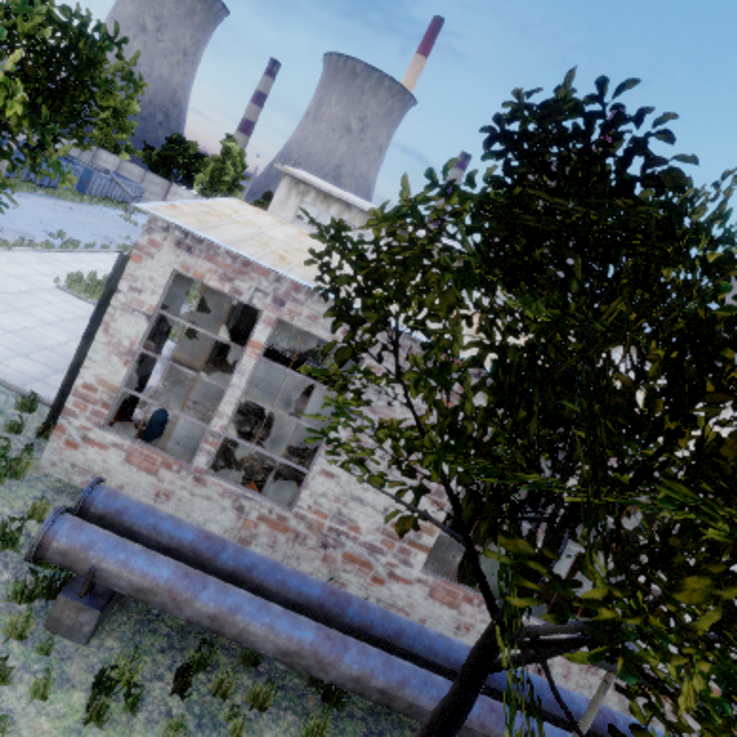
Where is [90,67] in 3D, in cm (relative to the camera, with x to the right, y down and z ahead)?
(-374, -408, 787)

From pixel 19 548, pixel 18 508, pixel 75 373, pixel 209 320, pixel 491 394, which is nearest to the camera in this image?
pixel 491 394

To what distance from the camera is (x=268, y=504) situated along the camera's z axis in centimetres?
1138

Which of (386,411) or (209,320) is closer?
(386,411)

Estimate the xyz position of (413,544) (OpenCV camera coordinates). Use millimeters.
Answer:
(832, 3118, 11479)

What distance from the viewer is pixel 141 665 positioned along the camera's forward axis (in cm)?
780

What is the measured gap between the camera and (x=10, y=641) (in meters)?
7.74

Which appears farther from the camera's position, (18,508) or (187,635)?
(18,508)

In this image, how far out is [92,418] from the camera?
11.0m

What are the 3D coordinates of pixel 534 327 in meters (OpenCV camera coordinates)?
(1.15, -0.30, 4.15)

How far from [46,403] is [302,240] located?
22.0 ft

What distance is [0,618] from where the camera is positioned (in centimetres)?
797

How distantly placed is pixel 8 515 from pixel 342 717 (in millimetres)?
5459

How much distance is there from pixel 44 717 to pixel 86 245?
27971mm

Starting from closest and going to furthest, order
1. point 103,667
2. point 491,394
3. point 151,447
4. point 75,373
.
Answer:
1. point 491,394
2. point 103,667
3. point 151,447
4. point 75,373

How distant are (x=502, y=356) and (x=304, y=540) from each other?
278 inches

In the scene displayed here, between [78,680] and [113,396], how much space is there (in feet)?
15.5

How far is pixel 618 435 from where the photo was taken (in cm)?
405

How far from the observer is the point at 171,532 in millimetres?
9025

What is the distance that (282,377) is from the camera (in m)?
23.4

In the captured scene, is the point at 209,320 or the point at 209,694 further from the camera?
the point at 209,320

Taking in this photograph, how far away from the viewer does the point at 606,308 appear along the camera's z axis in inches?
168

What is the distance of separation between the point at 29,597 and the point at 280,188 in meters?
26.5
